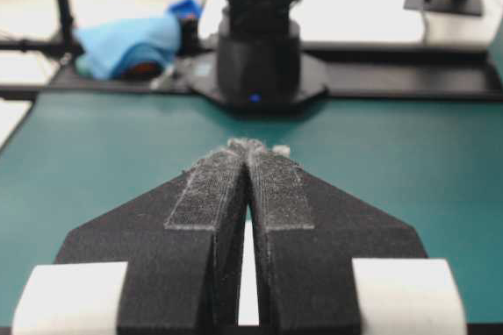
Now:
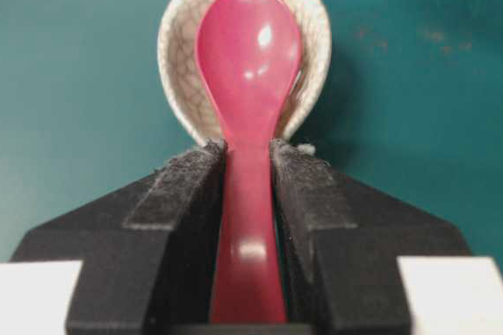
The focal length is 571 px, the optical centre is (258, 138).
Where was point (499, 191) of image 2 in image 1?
out of view
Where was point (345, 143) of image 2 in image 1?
out of view
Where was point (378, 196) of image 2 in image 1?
on the gripper
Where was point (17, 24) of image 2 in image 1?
out of view
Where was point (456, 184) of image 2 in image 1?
out of view
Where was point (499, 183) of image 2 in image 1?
out of view
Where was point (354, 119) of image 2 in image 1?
out of view
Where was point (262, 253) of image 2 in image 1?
out of view
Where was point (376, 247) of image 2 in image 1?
on the gripper
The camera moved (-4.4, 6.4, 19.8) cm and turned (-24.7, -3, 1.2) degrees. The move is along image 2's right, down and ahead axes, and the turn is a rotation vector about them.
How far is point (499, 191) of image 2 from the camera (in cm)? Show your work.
Same point in image 1: out of view, so can't triangulate
Estimated depth ≈ 20.2 cm
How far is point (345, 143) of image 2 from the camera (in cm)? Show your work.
Same point in image 1: out of view, so can't triangulate
Estimated depth ≈ 21.4 cm
